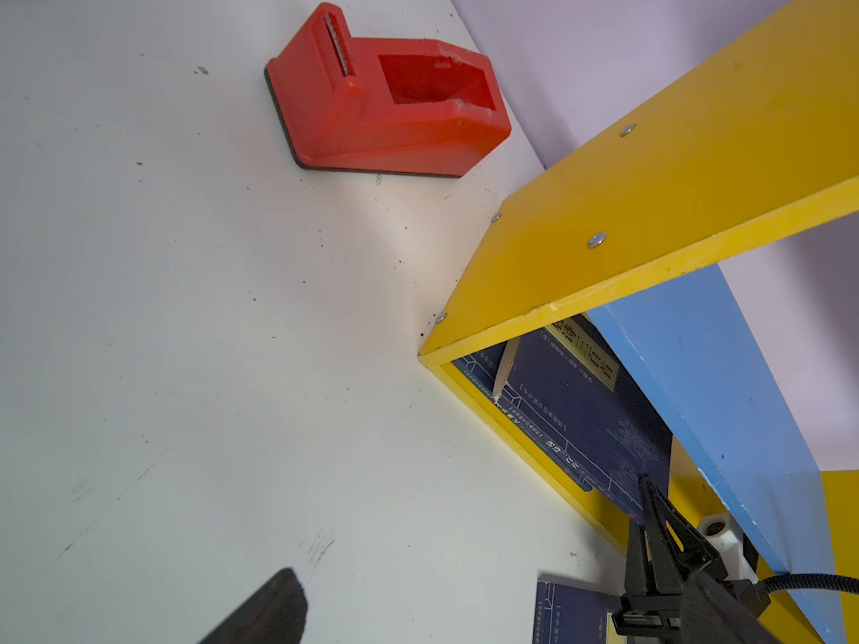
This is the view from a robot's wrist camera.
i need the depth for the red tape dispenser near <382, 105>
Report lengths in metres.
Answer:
Maybe 0.247 m.
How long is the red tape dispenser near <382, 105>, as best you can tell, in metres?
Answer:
I'd say 0.160 m.
